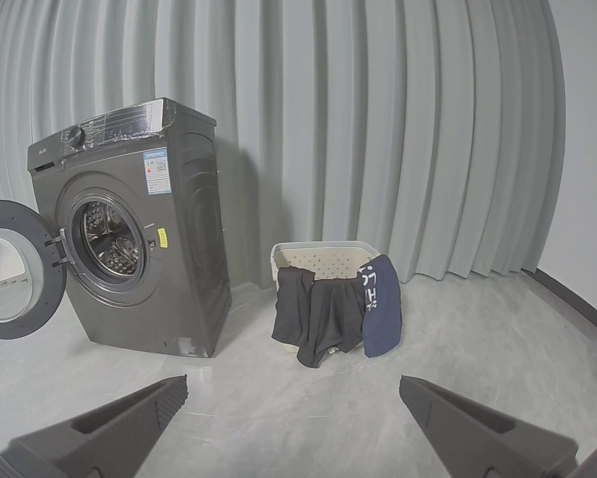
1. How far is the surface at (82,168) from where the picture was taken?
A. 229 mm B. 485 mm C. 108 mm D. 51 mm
B. 485 mm
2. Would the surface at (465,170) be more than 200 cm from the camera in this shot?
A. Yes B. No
B. No
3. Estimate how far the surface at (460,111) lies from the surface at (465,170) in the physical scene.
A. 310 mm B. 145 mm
A. 310 mm
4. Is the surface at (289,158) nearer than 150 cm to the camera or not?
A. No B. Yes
B. Yes
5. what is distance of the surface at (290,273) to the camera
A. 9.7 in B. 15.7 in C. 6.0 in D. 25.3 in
D. 25.3 in
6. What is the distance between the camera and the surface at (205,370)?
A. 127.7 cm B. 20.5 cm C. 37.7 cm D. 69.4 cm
D. 69.4 cm
